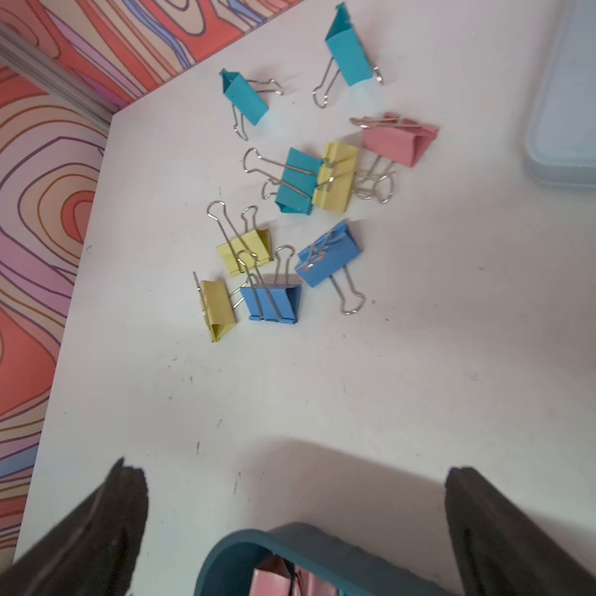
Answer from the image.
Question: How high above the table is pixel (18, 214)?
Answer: 77 mm

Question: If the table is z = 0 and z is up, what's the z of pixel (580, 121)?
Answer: 30 mm

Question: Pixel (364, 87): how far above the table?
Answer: 0 mm

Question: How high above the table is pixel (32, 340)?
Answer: 18 mm

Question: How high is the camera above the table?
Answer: 247 mm

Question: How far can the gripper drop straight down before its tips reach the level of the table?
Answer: 156 mm

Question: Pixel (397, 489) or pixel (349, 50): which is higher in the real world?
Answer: pixel (349, 50)

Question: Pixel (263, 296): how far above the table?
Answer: 20 mm

